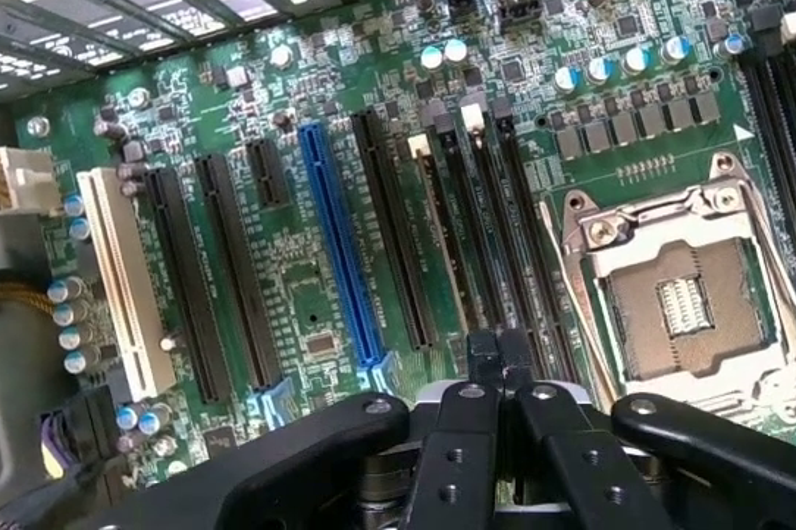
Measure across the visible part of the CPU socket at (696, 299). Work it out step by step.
True size ≈ 6.8 cm
Edge pixels: (607, 334), (784, 266)
Size in pixels = √((784 - 607)² + (334 - 266)²) = 190 px
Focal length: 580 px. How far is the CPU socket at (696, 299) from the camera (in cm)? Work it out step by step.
Distance from the camera = focal length × true size / size in pixels = 580 × 6.8 / 190 = 20.8 cm
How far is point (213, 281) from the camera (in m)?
0.220
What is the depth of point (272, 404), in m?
0.204
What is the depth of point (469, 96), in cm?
21.2
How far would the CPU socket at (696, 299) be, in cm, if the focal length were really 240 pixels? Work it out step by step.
Distance from the camera = focal length × true size / size in pixels = 240 × 6.8 / 190 = 8.6 cm
